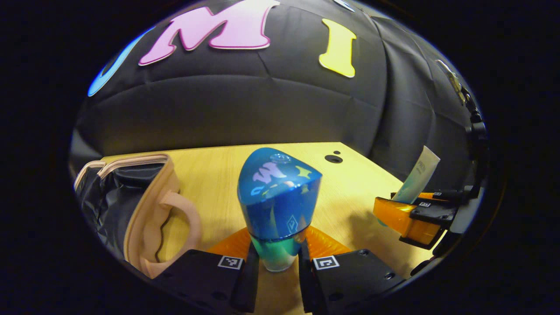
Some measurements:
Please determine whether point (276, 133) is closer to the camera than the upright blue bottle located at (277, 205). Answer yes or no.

No

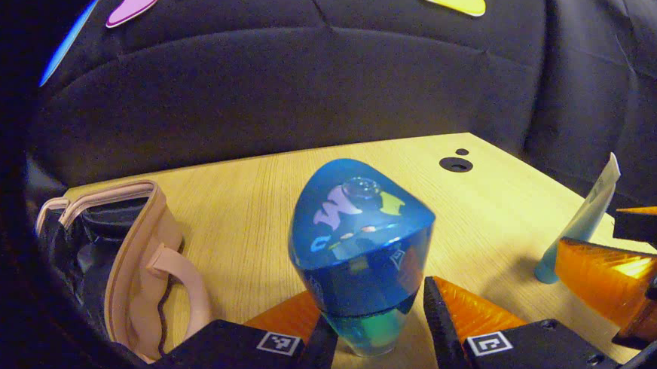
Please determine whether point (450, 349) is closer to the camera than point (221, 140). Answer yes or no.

Yes

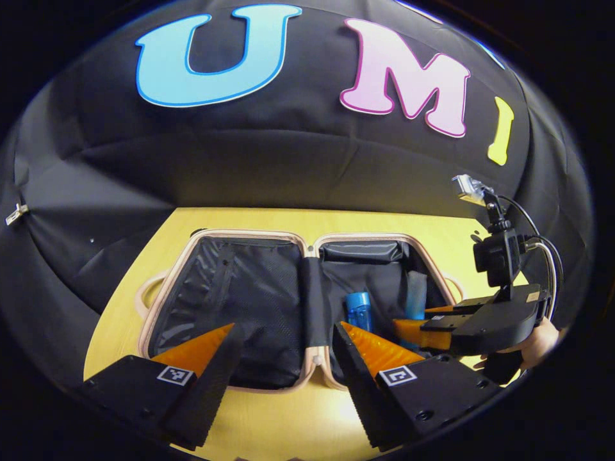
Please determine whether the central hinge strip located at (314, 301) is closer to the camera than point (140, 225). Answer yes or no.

Yes

